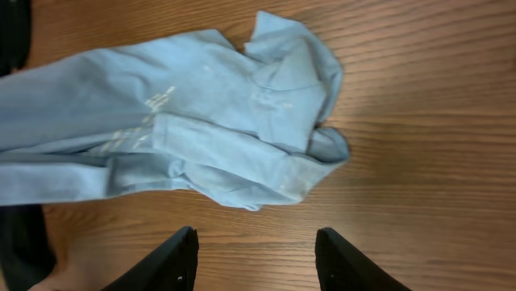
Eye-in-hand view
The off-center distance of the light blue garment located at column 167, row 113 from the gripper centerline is 11.6 centimeters left.
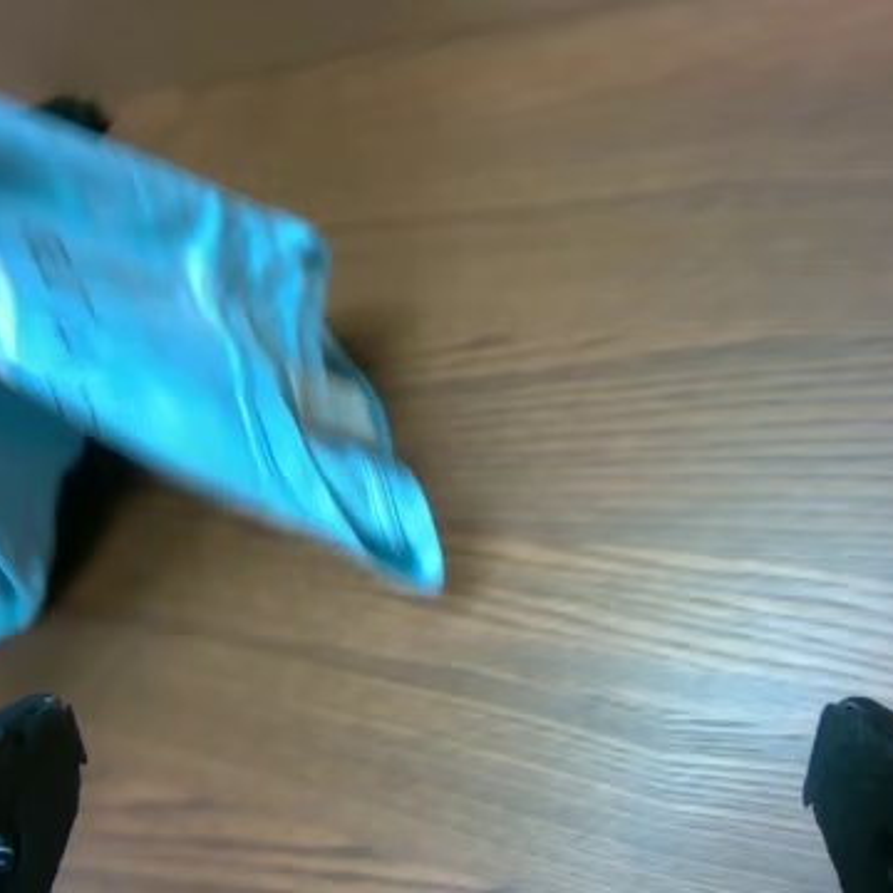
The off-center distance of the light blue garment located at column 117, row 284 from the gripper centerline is 13.4 centimeters left.
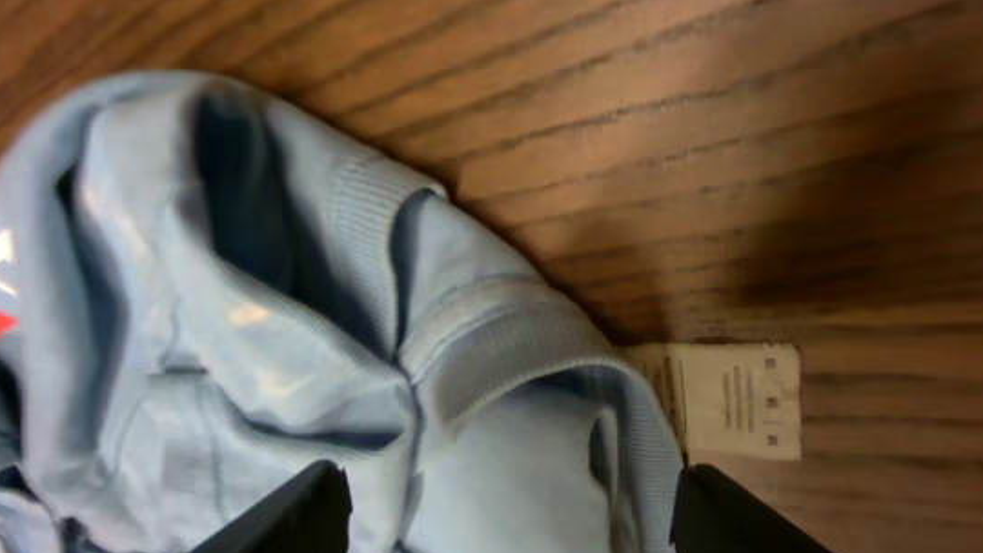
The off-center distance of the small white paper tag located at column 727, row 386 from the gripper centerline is 4.6 centimeters right.
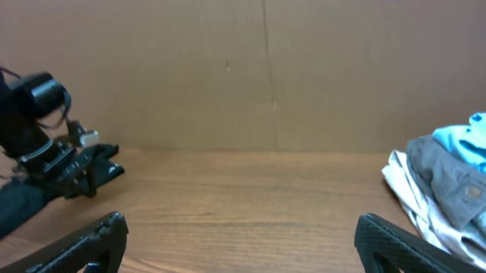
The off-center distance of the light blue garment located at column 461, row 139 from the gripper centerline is 33.3 centimeters right.
